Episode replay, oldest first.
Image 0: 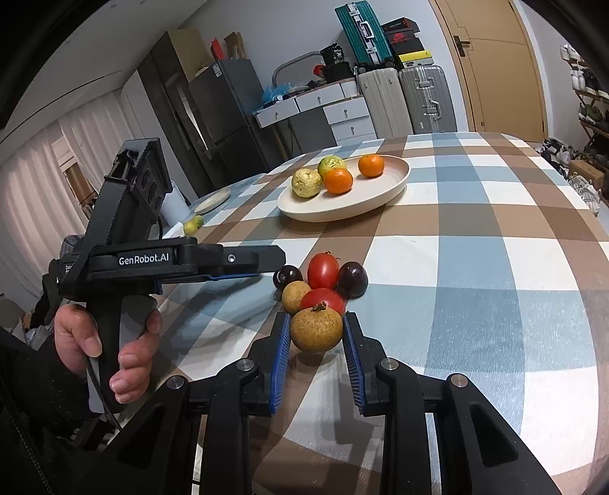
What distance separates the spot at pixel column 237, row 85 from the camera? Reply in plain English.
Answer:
I'd say 210.4 centimetres.
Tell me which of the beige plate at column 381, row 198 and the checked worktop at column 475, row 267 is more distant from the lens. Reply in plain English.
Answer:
the beige plate
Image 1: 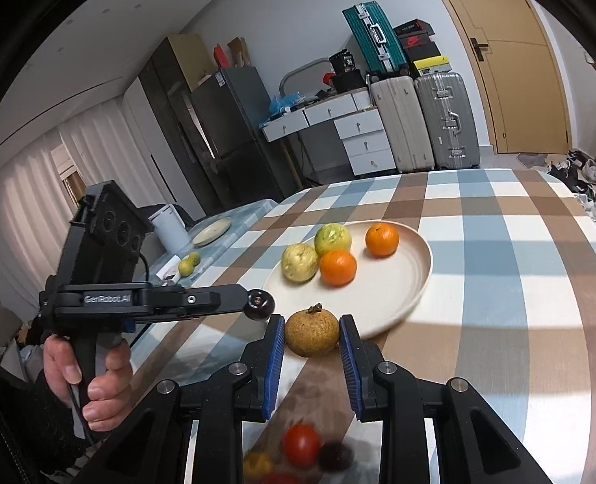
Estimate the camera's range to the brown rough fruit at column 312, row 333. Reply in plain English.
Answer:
Approximately 12.6 centimetres.
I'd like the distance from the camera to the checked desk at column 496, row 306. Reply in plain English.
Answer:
Around 18.9 centimetres.
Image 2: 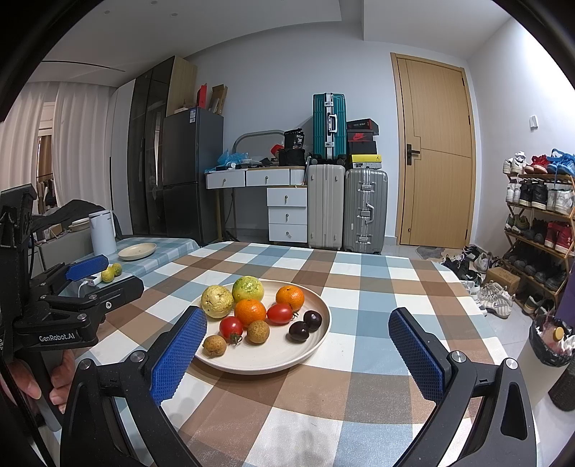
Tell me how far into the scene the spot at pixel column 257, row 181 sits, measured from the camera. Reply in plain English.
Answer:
I'd say 227.7 centimetres.
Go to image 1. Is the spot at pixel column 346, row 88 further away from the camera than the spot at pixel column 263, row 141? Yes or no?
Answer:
No
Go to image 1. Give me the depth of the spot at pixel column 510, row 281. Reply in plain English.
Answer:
Around 20.2 centimetres.
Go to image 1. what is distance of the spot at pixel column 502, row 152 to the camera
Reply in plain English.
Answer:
189.5 centimetres.
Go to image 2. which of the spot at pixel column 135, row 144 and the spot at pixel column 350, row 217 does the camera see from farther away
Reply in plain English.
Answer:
The spot at pixel column 135, row 144 is the more distant one.
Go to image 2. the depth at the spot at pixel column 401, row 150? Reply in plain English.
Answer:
The depth is 251.1 centimetres.
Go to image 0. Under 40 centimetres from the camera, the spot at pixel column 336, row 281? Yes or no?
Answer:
Yes
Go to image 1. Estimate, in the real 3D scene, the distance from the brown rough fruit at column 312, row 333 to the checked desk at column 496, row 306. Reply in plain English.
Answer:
About 21.8 centimetres apart.
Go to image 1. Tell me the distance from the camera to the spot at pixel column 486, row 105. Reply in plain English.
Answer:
It's about 171.4 centimetres away.
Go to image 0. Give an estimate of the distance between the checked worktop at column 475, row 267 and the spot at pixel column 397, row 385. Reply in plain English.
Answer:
Around 17.8 centimetres, point to point.
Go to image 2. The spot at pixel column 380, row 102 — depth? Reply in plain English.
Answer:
Estimated at 236.3 centimetres.
